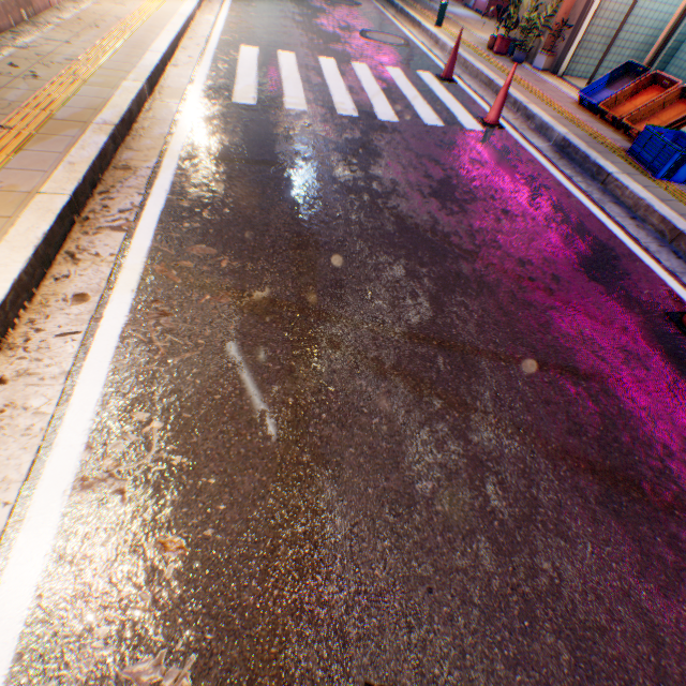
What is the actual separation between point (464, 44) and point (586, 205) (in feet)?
26.3

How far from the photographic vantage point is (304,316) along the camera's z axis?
2.57 m

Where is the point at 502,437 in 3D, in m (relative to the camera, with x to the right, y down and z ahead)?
(1.01, 0.60, 2.17)

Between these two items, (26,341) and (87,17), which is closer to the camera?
(26,341)

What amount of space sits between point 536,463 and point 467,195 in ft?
10.9

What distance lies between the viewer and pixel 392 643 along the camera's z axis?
147cm

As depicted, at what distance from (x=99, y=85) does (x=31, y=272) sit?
340 cm

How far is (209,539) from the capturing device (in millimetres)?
1607

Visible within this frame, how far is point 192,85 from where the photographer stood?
17.0 feet

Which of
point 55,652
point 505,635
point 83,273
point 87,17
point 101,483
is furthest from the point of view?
point 87,17

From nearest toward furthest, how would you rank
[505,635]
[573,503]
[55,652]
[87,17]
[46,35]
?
[55,652], [505,635], [573,503], [46,35], [87,17]

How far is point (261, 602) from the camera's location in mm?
1489

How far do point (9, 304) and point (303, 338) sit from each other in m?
1.78

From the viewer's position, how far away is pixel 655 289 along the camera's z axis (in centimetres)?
349

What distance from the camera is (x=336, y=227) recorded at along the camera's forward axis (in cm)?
336

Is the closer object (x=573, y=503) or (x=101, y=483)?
(x=101, y=483)

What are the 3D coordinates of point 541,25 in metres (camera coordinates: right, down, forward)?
(4.65, -7.43, 8.02)

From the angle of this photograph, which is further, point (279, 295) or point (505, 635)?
point (279, 295)

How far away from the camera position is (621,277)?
3.55 meters

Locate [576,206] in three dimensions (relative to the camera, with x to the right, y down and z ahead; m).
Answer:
(3.03, -1.78, 4.46)

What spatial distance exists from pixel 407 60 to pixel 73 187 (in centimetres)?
853

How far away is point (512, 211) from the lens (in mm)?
4109

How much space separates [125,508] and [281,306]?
1552 mm
